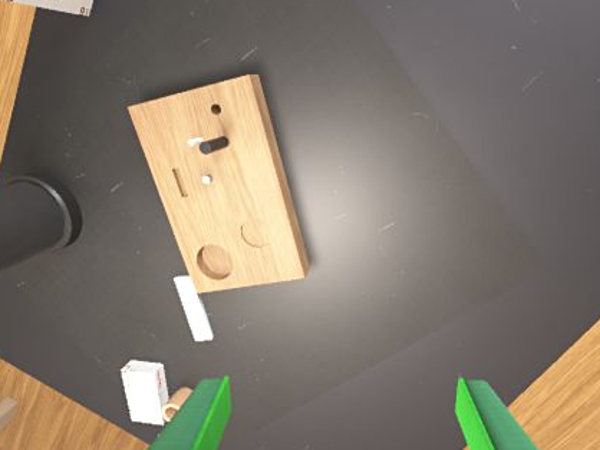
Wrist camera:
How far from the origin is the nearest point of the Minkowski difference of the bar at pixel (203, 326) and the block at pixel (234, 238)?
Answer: roughly 1.2 cm
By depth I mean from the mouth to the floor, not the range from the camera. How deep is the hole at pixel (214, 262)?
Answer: roughly 1.4 cm
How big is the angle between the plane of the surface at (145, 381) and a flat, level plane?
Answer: roughly 1°
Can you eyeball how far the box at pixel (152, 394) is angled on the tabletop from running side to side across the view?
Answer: roughly 89°
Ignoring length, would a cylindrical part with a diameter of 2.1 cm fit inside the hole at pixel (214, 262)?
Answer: yes
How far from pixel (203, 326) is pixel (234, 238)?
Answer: roughly 13.5 cm
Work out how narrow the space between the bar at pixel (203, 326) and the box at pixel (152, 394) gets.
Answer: roughly 6.8 cm
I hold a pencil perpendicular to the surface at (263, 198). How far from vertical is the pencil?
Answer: roughly 0°
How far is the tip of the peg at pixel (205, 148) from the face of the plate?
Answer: roughly 3.8 cm
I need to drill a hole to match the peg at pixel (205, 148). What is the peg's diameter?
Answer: roughly 1.1 cm
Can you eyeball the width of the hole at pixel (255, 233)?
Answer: roughly 3.1 cm
